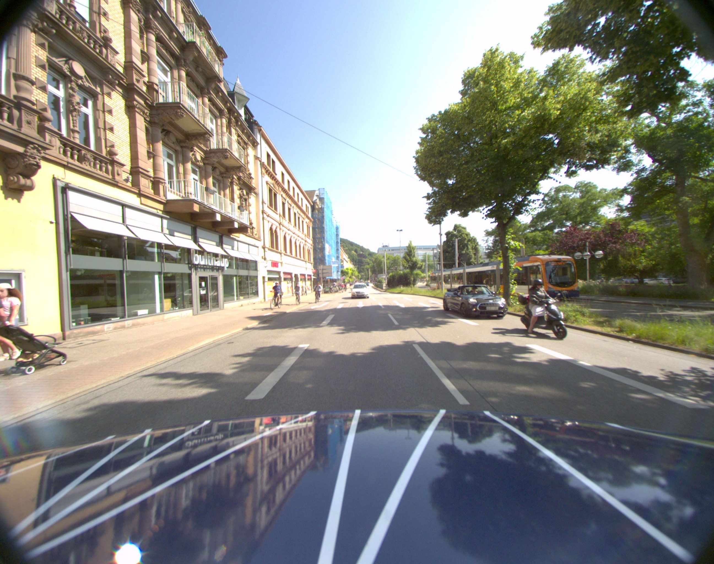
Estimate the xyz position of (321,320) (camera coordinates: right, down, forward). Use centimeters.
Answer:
(-170, 163, 1152)

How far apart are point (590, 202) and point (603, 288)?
118ft

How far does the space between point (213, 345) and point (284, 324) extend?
357 centimetres

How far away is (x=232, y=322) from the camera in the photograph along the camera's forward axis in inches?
446

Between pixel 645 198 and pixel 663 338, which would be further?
pixel 645 198

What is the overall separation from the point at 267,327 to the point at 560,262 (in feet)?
62.7

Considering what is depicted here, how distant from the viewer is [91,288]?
53.3 ft

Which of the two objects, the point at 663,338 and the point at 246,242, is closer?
the point at 663,338

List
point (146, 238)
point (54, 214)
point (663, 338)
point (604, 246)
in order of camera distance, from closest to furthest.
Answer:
point (663, 338) < point (54, 214) < point (146, 238) < point (604, 246)

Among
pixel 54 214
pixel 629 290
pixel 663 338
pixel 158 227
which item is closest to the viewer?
pixel 663 338

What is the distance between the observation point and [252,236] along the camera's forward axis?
68.3ft

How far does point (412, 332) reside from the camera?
26.9ft

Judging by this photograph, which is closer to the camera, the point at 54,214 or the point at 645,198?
the point at 54,214

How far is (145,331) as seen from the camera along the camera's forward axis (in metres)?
9.37

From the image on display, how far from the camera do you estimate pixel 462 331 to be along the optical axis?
822 cm

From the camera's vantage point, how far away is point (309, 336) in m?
8.19

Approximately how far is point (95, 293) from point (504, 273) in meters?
25.2

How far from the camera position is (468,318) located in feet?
34.2

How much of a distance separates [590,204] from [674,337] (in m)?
53.7

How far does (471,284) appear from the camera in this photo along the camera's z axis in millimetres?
29957

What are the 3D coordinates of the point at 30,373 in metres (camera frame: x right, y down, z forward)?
(-6.16, 1.67, 4.71)

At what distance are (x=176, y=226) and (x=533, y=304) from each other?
14755mm

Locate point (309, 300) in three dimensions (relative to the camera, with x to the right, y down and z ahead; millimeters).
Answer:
(-4965, 1561, 25376)
